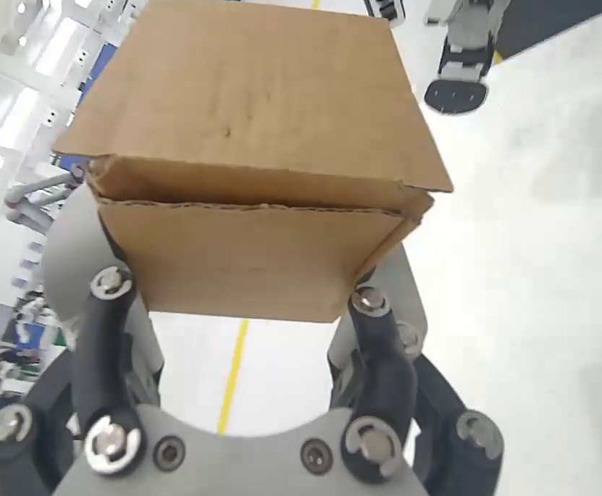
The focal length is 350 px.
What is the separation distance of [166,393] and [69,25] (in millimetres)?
8009

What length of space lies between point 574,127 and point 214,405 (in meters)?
2.19

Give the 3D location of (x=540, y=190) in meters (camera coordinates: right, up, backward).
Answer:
(0.335, 0.082, -0.525)

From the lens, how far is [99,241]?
8.9 cm

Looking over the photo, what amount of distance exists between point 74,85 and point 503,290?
8.70 meters

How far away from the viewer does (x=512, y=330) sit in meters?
0.51

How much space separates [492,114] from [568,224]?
230 millimetres

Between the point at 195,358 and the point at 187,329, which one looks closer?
the point at 195,358

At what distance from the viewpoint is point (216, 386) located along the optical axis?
7.172ft

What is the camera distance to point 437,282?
0.61 m

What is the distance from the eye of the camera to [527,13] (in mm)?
611

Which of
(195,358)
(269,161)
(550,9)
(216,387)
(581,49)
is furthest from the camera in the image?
(195,358)

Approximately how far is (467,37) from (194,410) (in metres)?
2.50

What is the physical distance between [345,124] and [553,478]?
20.35 inches

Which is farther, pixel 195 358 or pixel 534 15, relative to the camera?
pixel 195 358

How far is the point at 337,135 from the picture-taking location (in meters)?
0.08

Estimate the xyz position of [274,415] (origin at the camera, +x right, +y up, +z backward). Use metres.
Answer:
(-0.132, -0.810, -1.740)

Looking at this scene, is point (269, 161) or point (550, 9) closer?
point (269, 161)

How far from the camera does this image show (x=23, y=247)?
6.76 meters

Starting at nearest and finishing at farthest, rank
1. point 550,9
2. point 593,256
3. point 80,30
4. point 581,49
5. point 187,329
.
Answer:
point 593,256, point 581,49, point 550,9, point 187,329, point 80,30

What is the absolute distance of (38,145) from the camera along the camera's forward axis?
21.948 feet

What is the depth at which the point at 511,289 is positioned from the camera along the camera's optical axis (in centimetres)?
52.1

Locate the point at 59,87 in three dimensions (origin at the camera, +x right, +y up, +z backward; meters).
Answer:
(-5.032, 3.361, -6.192)
